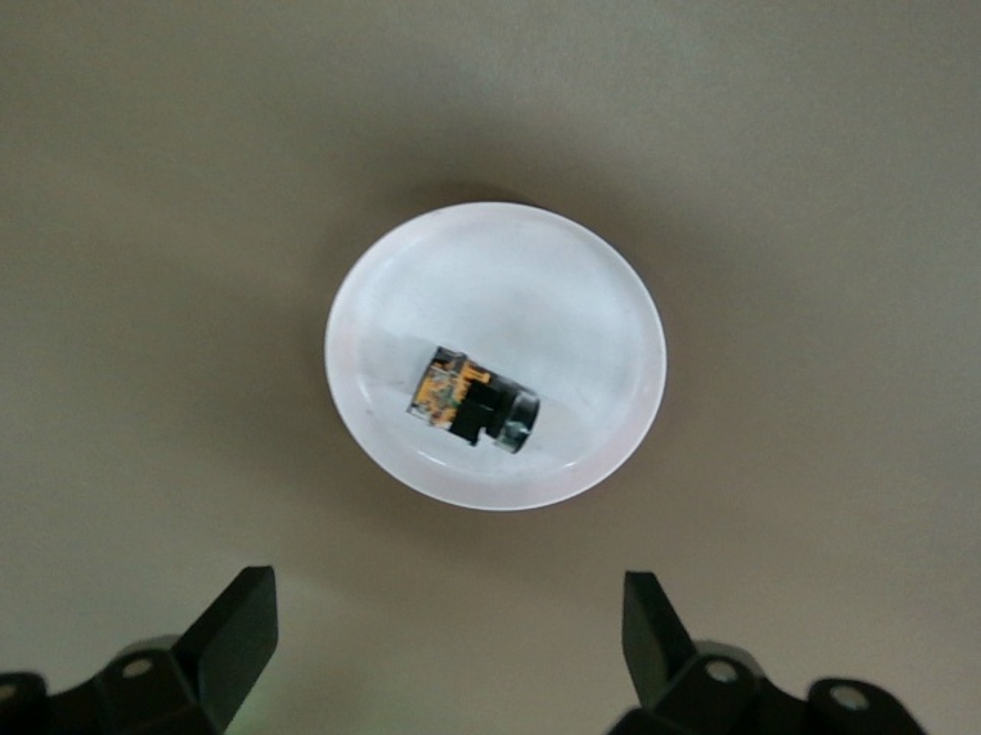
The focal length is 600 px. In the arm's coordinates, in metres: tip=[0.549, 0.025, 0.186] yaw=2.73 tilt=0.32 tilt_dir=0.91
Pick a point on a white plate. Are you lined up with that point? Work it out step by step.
White plate: pixel (506, 284)
Where the gripper would land: (497, 341)
Gap right in the picture ~ 0.005 m
Gap up in the picture ~ 0.034 m
Picture right, in the arm's axes = (cos(yaw), sin(yaw)) = (cos(2.73), sin(2.73)) = (-0.916, 0.400)
Picture up, in the arm's axes = (-sin(yaw), cos(yaw)) = (-0.400, -0.916)
Move = gap right * picture right + gap up * picture up = 0.005 * (-0.916, 0.400) + 0.034 * (-0.400, -0.916) = (-0.018, -0.029) m
Target = tip + move = (0.549, 0.025) + (-0.018, -0.029) = (0.531, -0.004) m
Distance to move = sqrt((-0.018)**2 + (-0.029)**2) = 0.034 m
Lined up (within 0.02 m)? 0.034 >= 0.02, so no
